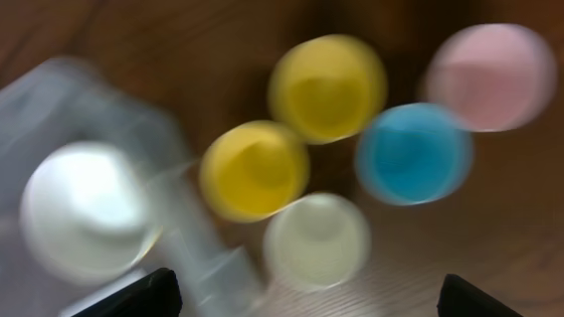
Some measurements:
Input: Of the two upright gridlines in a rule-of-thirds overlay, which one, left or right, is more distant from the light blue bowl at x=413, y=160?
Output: left
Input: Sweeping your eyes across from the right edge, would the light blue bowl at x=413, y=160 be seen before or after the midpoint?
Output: before
